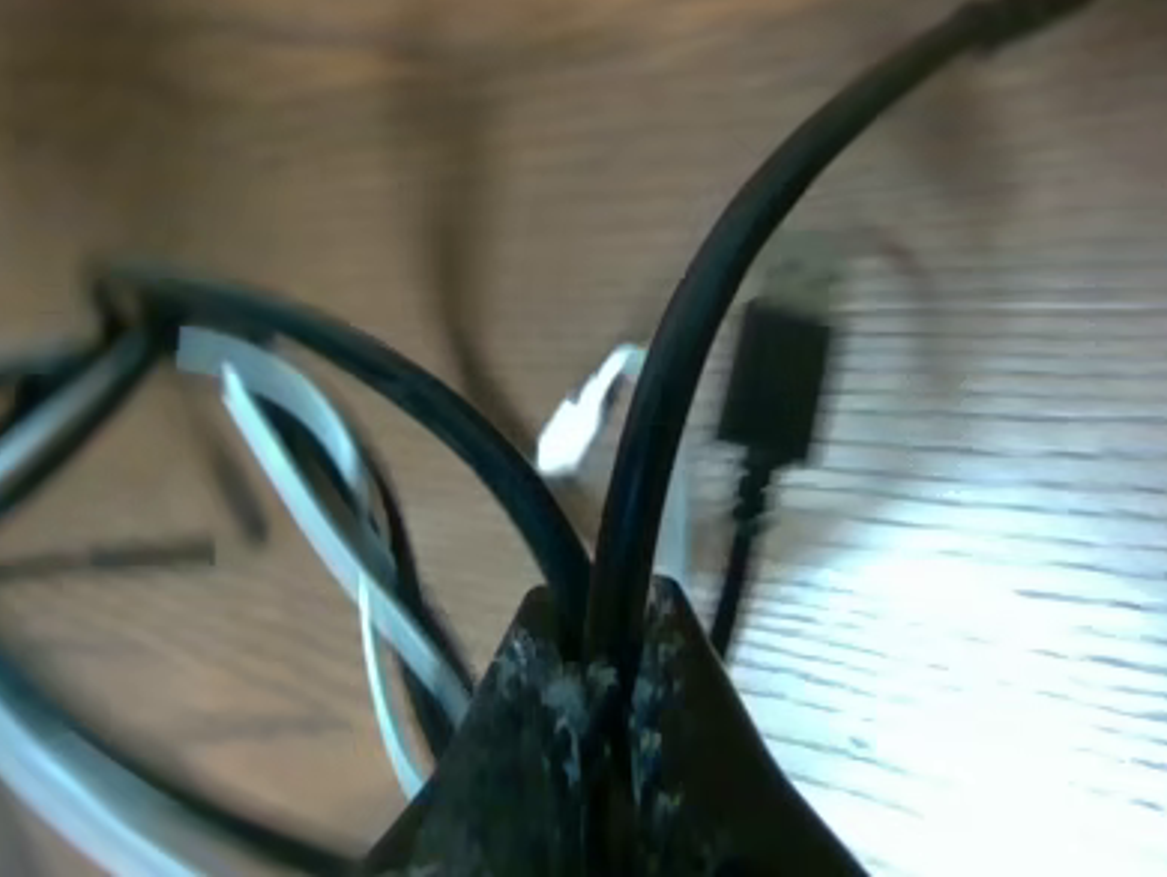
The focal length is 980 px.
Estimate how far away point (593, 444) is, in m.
0.22
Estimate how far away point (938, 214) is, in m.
0.17
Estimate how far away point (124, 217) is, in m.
0.29
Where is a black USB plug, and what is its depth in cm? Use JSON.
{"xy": [785, 339], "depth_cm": 19.0}
